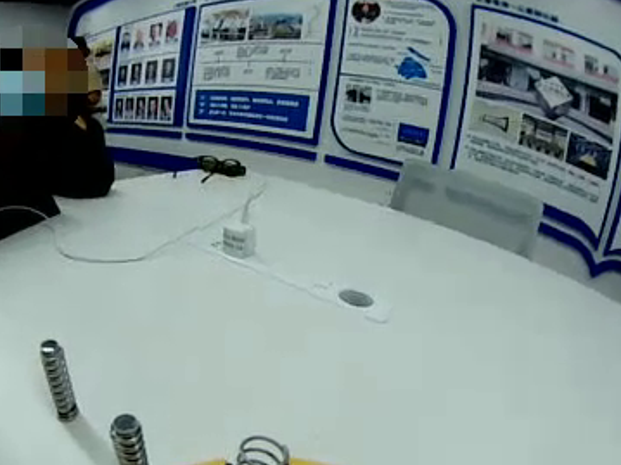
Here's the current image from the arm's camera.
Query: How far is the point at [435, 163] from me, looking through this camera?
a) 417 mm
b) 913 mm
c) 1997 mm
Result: c)
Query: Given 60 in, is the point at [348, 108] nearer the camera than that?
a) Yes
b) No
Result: b)
